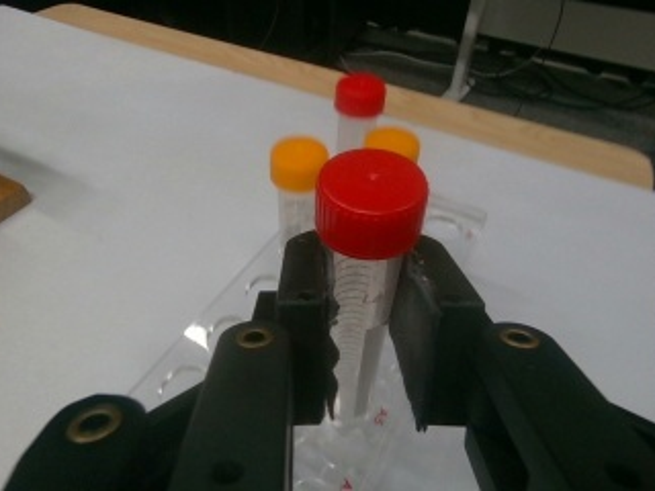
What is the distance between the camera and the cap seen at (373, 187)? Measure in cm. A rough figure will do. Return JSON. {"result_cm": 7}
